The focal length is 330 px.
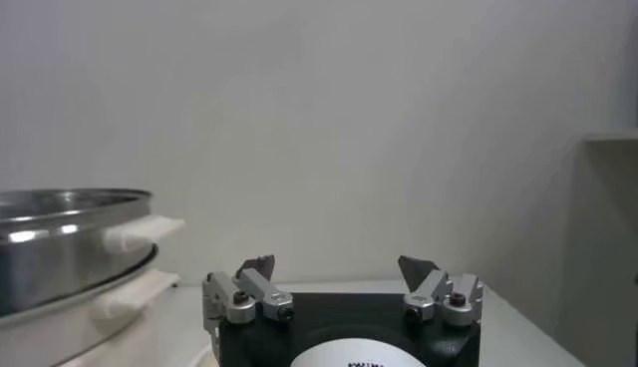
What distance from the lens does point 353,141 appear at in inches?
24.73

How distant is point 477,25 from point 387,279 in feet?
1.697

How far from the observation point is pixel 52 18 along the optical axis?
1.937 ft

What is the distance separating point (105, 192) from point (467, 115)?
61.9 centimetres

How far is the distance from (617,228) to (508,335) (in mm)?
403

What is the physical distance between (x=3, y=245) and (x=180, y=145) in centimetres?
41.3

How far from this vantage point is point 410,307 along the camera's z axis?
0.476 ft

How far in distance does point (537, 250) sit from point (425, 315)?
65.7 cm

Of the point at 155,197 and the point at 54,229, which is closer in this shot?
the point at 54,229

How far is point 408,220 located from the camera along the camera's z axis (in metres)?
0.647

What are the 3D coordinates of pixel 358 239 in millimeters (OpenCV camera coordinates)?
(71, 109, 649)

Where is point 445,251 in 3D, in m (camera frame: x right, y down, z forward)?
(0.247, 0.135, 0.656)

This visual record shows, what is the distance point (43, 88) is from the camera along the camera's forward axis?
605 mm

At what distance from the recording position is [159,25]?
23.42 inches

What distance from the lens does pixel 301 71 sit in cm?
60.9

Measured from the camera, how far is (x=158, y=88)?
0.608m

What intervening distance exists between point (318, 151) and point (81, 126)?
1.488ft

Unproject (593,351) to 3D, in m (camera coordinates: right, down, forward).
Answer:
(0.579, 0.356, 0.693)

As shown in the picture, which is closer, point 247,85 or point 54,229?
point 54,229

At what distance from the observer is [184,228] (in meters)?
0.641
